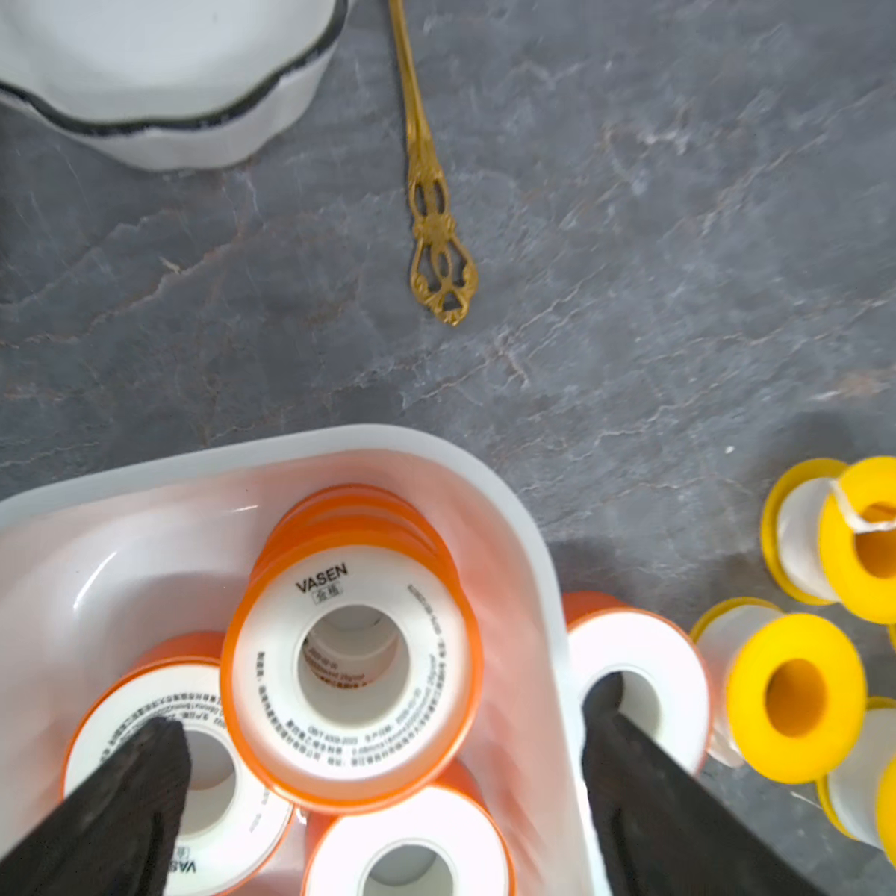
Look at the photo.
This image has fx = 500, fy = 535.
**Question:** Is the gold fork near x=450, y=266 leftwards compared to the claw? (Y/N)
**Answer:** N

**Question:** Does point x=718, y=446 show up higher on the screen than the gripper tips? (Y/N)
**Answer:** Y

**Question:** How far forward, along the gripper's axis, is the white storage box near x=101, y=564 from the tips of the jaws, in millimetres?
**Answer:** 74

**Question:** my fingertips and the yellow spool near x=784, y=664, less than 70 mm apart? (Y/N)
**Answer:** N

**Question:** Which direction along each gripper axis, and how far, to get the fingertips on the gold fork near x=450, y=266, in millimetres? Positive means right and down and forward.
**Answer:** 25, -61, 136

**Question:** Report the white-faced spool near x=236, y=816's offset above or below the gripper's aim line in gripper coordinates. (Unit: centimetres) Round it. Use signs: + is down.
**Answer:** 8

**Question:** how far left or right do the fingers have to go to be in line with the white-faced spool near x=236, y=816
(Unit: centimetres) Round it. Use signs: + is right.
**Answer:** -5

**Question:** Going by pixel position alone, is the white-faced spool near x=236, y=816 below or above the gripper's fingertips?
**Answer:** below

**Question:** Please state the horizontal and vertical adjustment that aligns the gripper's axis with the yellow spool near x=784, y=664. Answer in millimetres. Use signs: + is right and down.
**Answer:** 152, 64

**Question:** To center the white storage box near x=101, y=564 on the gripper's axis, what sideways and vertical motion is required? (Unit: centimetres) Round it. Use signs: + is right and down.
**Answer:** -10, 2

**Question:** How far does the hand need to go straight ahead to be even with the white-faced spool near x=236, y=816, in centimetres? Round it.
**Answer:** 3

